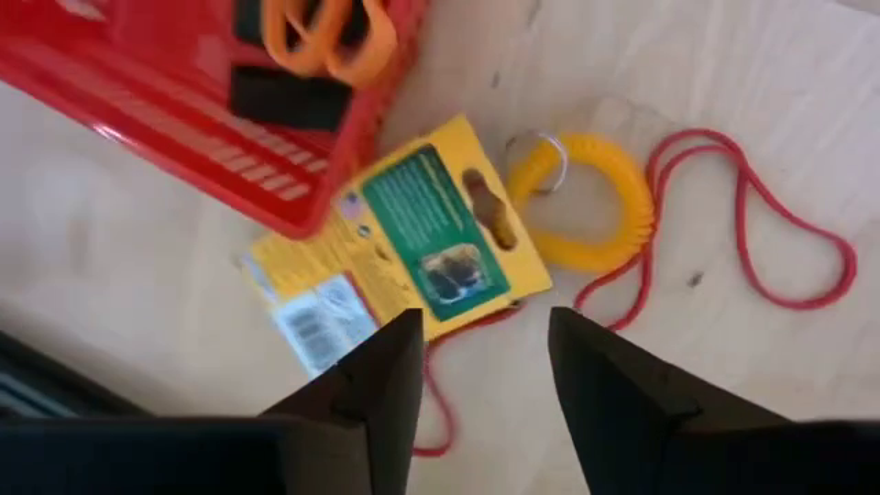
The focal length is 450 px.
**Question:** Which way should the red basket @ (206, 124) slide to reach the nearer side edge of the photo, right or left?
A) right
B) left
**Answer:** B) left

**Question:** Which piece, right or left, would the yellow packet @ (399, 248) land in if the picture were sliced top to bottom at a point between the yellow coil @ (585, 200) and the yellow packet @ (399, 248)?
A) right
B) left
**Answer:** B) left

